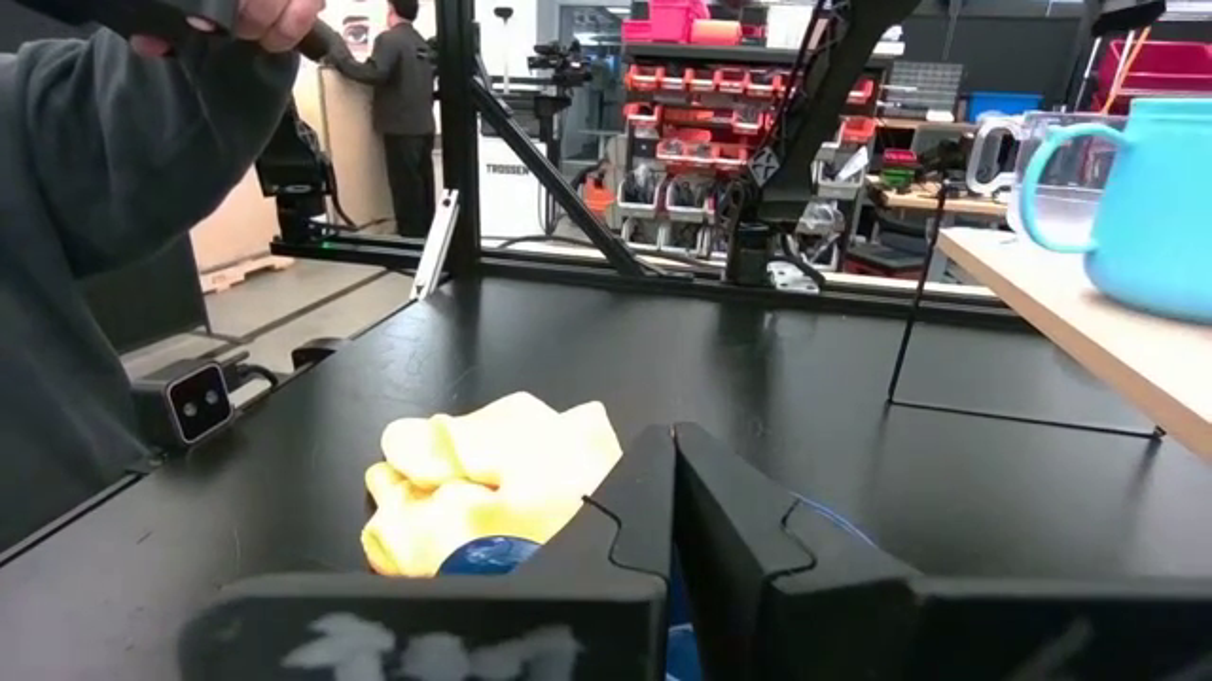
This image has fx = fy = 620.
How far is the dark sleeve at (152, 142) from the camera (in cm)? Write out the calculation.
Actual span ≈ 16.0 cm
Edge pixels: (29, 164), (279, 120)
Span in pixels = sqrt((279 - 29)^2 + (164 - 120)^2) = 254 px
Depth = focal length * actual span / span in pixels = 620 * 16.0 / 254 = 39.1 cm
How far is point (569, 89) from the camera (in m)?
3.43
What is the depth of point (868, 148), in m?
2.52
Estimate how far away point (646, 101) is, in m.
2.53
